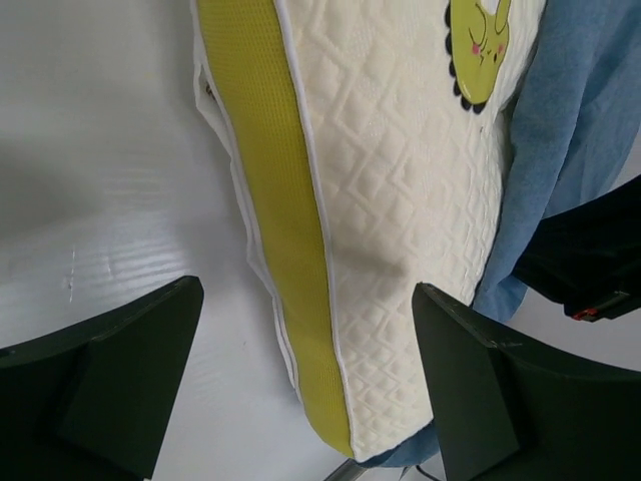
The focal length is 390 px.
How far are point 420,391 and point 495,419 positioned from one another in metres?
0.149

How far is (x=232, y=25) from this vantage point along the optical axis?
10.7 cm

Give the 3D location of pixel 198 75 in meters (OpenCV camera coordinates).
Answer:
(-0.043, -0.060, 0.139)

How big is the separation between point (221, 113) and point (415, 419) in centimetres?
20.2

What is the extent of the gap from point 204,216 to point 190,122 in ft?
0.147

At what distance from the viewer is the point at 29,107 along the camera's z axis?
126mm

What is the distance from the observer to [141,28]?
0.466 ft

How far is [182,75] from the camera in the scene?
159 mm

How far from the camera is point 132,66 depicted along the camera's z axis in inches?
5.68

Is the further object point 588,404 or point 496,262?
point 496,262

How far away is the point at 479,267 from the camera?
21.7 centimetres

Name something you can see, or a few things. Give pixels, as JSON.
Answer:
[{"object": "yellow side band", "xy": [270, 199]}]

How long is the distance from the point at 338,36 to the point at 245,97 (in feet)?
0.106

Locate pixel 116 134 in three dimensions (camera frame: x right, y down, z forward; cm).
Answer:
(-7.8, -4.2, 14.8)

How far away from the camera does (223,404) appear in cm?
24.9

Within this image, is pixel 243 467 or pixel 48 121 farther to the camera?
pixel 243 467

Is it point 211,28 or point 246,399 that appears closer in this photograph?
point 211,28

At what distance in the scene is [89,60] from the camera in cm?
13.4
